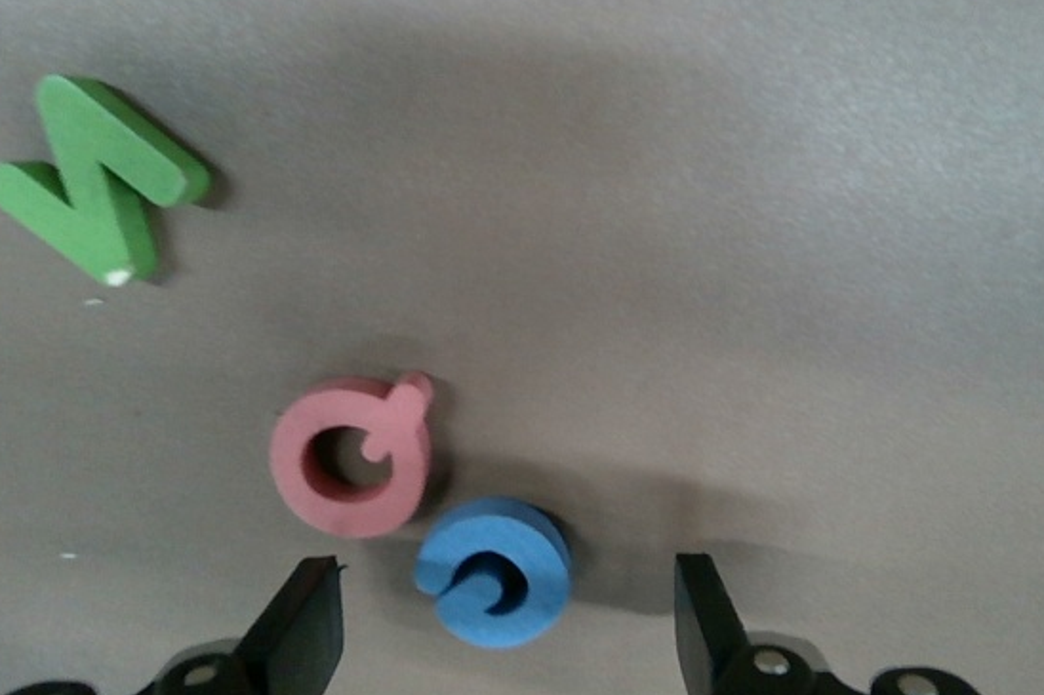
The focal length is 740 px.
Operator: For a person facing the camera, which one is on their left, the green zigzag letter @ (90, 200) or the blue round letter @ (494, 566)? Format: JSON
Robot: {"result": "the blue round letter"}
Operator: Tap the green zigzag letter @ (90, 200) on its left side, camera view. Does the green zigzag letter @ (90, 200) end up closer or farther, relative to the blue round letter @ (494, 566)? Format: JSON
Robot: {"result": "closer"}
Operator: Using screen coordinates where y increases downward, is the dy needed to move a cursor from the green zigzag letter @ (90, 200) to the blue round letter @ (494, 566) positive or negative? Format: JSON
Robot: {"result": "positive"}
